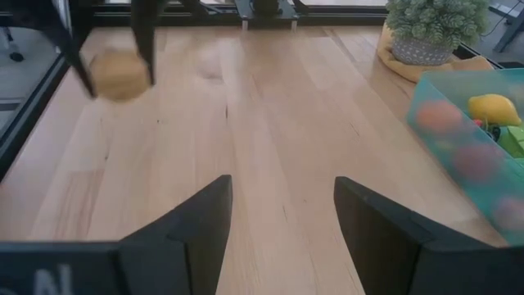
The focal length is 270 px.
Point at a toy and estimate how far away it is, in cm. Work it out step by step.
Position in the image: (490, 106)
Edges: (494, 94), (494, 123)
Apparent size = 123 - 94 = 29 px
True size ≈ 4.0 cm
Depth = focal length × true size / apparent size = 270 × 4.0 / 29 = 37.2 cm
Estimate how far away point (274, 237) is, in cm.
24.4
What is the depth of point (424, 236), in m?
0.06
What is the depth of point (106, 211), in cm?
24.8
